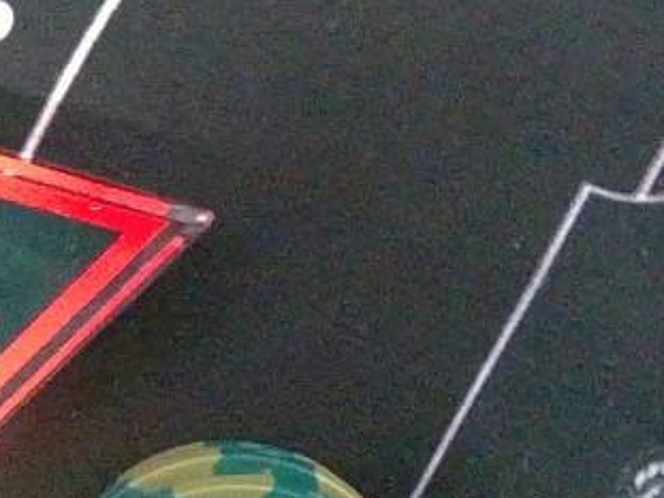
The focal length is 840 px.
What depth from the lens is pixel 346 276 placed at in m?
0.093

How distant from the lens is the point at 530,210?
9.4 cm

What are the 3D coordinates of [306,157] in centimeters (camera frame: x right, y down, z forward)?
(-0.3, -1.0, 9.1)

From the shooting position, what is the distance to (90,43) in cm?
8.7

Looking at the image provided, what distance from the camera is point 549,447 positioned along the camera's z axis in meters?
0.097

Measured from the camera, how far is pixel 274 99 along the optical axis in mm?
90

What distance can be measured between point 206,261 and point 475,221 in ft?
0.097

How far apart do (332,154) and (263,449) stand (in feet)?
0.109

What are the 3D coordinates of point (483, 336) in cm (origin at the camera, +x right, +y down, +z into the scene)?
(1.6, 1.0, 9.5)

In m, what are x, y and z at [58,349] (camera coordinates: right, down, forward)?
(-0.029, 0.011, 0.087)

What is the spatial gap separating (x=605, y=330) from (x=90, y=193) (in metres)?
0.058

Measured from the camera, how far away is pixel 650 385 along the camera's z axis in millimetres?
98

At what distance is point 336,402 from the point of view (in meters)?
0.094

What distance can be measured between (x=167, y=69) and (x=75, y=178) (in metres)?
0.015

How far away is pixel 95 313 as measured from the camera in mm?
87

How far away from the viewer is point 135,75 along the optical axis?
8.8 centimetres
